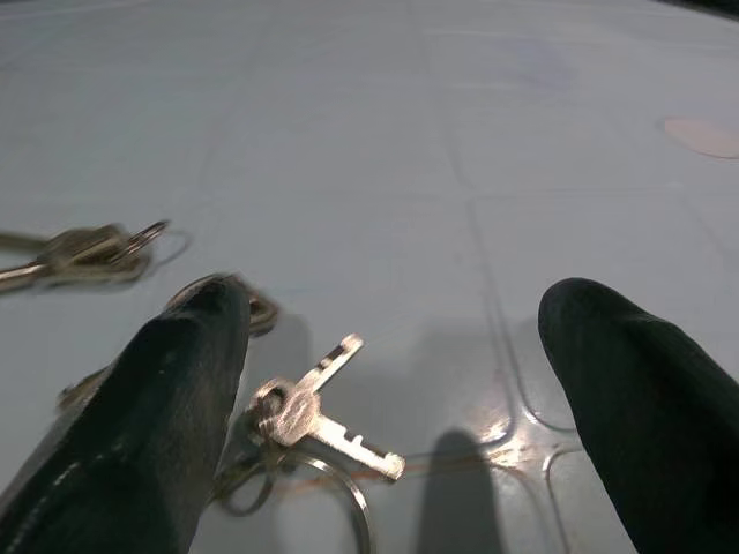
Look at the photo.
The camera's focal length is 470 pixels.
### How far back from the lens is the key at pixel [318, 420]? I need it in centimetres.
about 11.1 cm

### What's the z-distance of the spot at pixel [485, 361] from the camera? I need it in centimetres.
about 13.1 cm

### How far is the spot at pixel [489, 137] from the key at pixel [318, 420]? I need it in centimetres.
about 17.0 cm

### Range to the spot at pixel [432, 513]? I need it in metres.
about 0.101 m

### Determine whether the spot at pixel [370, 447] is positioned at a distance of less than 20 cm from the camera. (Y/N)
Y

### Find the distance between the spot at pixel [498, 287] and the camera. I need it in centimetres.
about 15.2 cm

